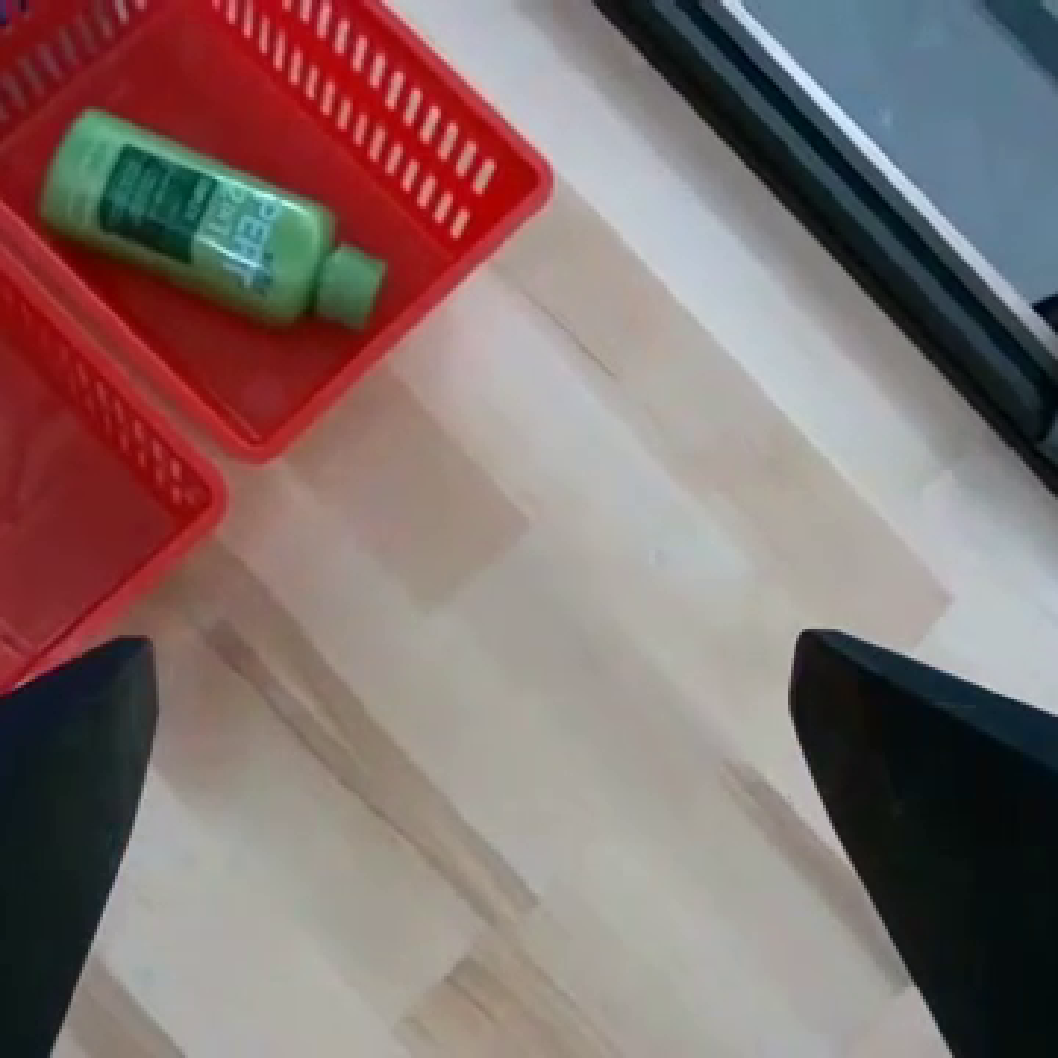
(1) Give an estimate of the overall length of the green bottle. Use inches.
Solution: 3.8
(2) What's the distance to the green bottle from the camera position in inches?
Solution: 10.4
(3) How about the green bottle, does it exceed 3 inches across? (Y/N)
Solution: N.
